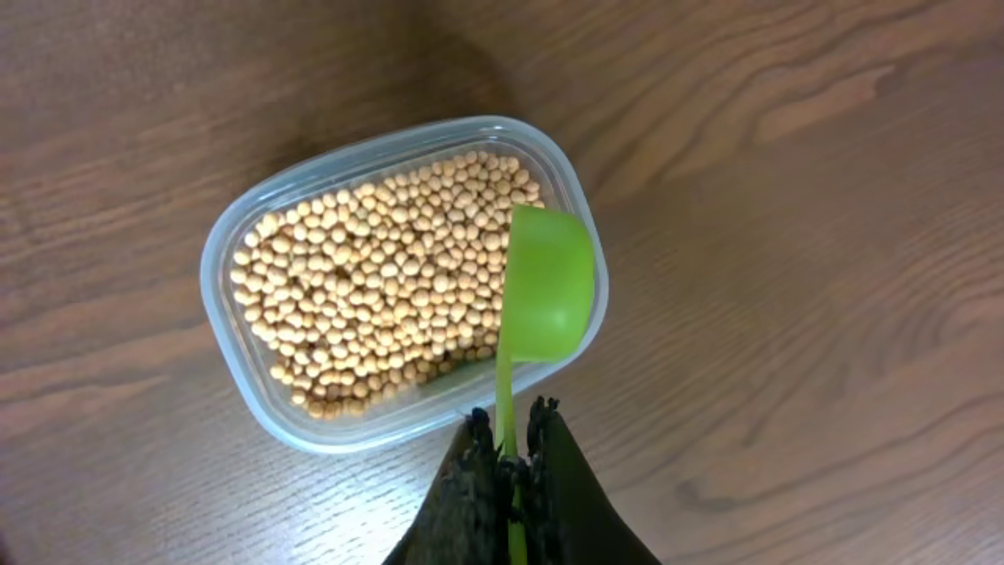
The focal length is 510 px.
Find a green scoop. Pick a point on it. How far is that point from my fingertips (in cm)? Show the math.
Where the fingertips would meet: at (496, 466), depth ≈ 9.5 cm
Green scoop: at (549, 283), depth ≈ 12.1 cm
Forward = object depth - fingertip depth = 12.1 - 9.5 = 2.6 cm
Right of the fingertips ≈ 1.3 cm
Down from the fingertips ≈ -3.4 cm
Straight-line distance = √(forward² + right² + down²) = √(2.6² + 1.3² + (-3.4)²) = 4.5 cm
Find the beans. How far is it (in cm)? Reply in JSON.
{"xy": [377, 283], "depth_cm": 22.1}
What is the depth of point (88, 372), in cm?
24.9
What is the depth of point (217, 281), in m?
0.194
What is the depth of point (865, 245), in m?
0.344
